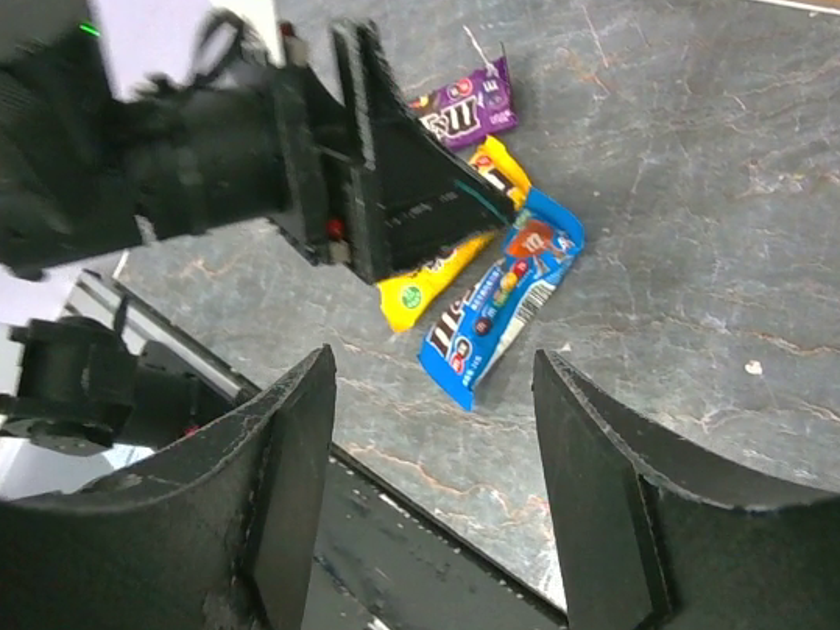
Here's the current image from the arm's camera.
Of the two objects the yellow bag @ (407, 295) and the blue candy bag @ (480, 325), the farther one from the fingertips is the yellow bag.
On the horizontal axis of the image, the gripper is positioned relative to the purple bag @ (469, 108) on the left.
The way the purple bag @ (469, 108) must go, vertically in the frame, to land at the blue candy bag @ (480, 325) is down.
